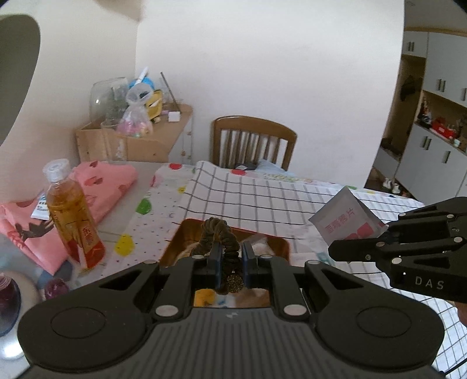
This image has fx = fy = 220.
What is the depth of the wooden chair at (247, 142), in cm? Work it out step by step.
Actual size ≈ 45.5 cm
Endpoints: (211, 141), (295, 145)
Size in the image = √((295 - 211)² + (145 - 141)²) = 84 px
Distance = focal length × actual size / size in the image = 220 × 45.5 / 84 = 119.2 cm
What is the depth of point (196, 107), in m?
1.14
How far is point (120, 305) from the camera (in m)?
0.06
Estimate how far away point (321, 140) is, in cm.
125.1
